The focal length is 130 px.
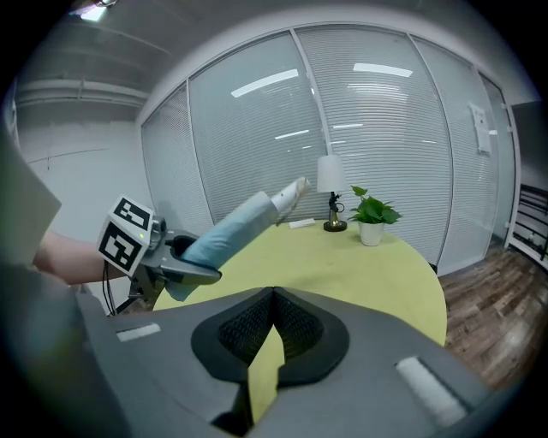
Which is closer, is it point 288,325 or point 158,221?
point 288,325

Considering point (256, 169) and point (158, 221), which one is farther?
point (256, 169)

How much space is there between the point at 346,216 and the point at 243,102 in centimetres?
115.6

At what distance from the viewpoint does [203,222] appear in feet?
4.07

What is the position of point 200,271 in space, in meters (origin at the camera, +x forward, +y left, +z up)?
(0.171, 0.109, -0.076)

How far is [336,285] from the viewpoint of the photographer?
308mm

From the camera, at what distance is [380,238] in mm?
412

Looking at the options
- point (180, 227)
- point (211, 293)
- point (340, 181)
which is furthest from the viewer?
point (180, 227)

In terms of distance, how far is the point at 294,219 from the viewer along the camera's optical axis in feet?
3.17

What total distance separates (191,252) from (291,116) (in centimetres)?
97.7

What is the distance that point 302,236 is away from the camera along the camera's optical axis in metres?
0.66

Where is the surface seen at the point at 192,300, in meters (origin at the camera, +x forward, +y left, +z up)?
(0.329, 0.257, -0.252)

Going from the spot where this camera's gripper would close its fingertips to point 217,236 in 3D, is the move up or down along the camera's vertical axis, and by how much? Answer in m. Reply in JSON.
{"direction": "up", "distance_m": 0.029}

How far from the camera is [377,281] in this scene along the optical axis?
0.899 ft

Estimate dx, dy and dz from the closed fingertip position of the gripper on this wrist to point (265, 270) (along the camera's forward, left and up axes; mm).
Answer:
(330, 22, -123)

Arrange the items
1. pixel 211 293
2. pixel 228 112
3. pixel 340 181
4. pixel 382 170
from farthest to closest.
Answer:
pixel 228 112, pixel 382 170, pixel 340 181, pixel 211 293

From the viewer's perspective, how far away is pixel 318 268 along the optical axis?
1.296 feet

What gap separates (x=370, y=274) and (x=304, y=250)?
0.27 metres

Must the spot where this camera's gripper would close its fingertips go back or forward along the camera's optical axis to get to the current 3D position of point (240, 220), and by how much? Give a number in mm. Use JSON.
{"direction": "forward", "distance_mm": 77}

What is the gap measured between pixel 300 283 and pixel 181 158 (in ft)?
4.87

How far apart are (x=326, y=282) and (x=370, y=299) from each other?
0.12 meters

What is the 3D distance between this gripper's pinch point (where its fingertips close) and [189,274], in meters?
0.13

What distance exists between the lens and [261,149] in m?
0.87

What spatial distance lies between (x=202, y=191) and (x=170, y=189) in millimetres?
535

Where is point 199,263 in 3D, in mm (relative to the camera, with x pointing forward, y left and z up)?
(181, 117, -68)

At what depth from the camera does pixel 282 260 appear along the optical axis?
1.578 ft

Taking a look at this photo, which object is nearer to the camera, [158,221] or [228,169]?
[158,221]
